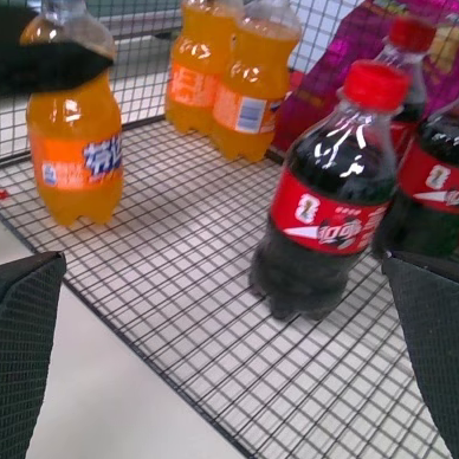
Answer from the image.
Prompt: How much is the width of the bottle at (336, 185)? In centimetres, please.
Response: about 5.7 centimetres

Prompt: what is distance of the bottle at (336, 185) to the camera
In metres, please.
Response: about 0.236 metres

